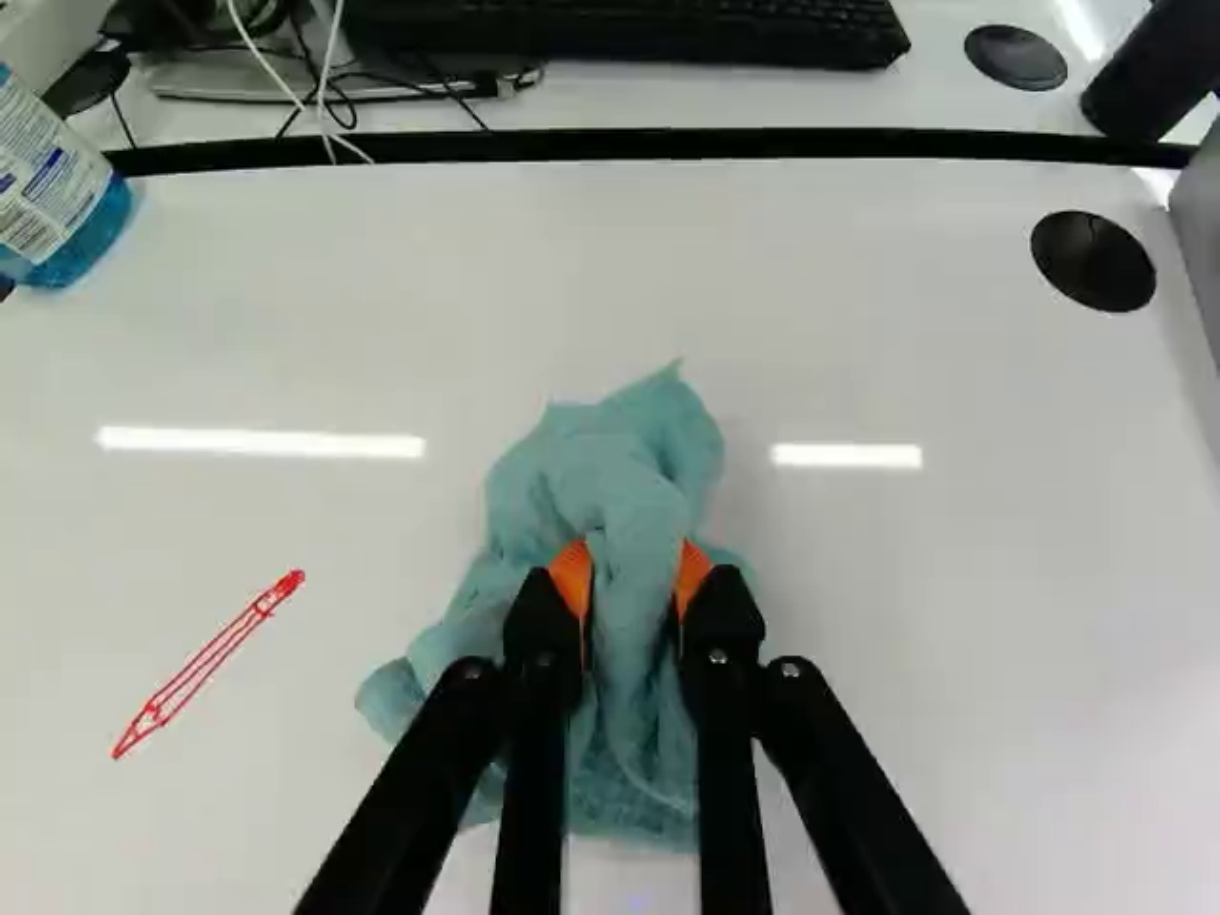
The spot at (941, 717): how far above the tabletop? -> about 0.0 cm
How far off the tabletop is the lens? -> about 24.6 cm
